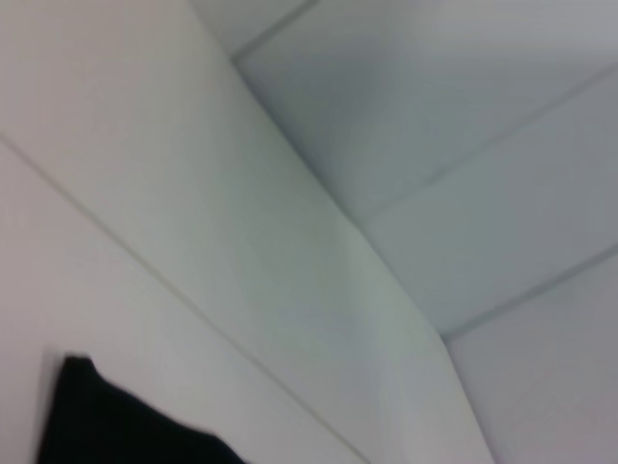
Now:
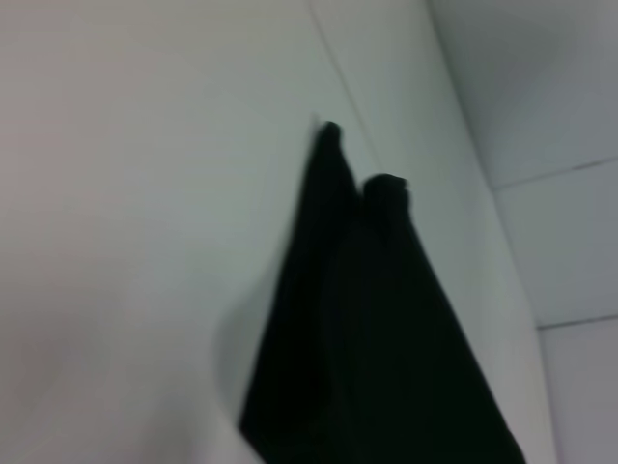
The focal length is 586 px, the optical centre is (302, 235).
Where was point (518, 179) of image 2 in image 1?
[375, 207]
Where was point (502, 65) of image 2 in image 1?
[323, 107]
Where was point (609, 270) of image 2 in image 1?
[486, 264]
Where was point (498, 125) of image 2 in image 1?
[339, 163]
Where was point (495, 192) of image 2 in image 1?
[359, 225]
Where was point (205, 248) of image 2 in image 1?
out of view
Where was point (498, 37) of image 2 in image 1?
[310, 82]
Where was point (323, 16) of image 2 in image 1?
[60, 171]
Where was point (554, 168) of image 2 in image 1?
[405, 188]
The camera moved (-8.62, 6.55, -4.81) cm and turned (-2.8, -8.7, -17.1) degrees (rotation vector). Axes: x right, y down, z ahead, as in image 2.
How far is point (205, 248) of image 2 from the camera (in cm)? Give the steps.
Match in image 1: out of view, so can't triangulate
Depth ~ 21.6 cm
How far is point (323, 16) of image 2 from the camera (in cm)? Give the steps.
Match in image 1: (60, 171)
Lens distortion: small
With the camera's turn undone = (60, 171) rotated by (2.8, 8.7, 17.1) degrees = (188, 93)
Shift in x = 188 - 323 = -135 px
Pixels from centre = 188 - 302 = -114 px
Depth = (focal length * move right - pixels from centre * move ahead) / shift = (586 * (-8.62) - (-114) * (-4.81)) / (-135) = (-5051.32 - 548.34) / (-135) = -5599.66 / (-135) = 41.5 cm
